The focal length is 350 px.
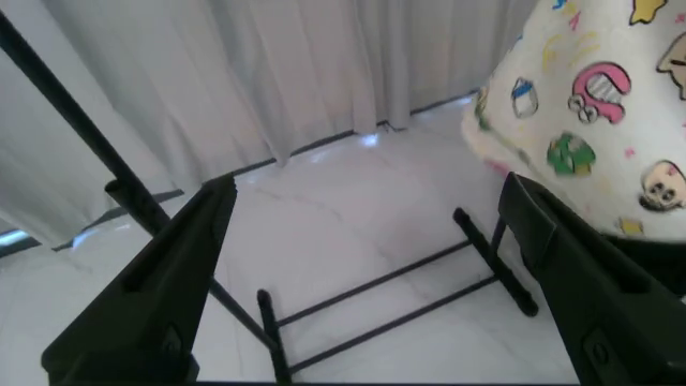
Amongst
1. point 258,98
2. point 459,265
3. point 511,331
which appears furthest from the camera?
point 258,98

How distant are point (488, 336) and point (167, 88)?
50.41 inches

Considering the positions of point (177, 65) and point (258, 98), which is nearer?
point (177, 65)

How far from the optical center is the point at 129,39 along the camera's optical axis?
3.426 ft

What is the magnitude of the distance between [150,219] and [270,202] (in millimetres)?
878

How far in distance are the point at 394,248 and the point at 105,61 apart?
1.09m

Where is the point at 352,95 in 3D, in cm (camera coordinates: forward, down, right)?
(144.9, -41.1, 4.5)

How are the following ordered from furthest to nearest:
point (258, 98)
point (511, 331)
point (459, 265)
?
point (258, 98) > point (459, 265) > point (511, 331)

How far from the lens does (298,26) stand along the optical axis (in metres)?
1.20

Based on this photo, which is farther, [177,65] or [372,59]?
[372,59]

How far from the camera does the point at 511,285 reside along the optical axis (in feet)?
3.31

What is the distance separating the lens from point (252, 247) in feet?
4.11

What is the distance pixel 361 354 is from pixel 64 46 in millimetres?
1213

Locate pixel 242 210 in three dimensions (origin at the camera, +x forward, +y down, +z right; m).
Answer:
(1.373, 0.063, -0.389)

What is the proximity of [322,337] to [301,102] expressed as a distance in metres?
0.90

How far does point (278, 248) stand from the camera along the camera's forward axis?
1.24m

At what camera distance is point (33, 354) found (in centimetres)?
108.9

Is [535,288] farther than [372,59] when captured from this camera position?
No

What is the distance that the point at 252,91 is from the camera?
128.2 cm

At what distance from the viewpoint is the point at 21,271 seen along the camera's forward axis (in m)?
1.31

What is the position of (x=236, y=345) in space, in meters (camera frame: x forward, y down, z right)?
(1.027, 0.449, -0.312)

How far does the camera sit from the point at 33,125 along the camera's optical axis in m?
1.11

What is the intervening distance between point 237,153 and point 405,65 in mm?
766
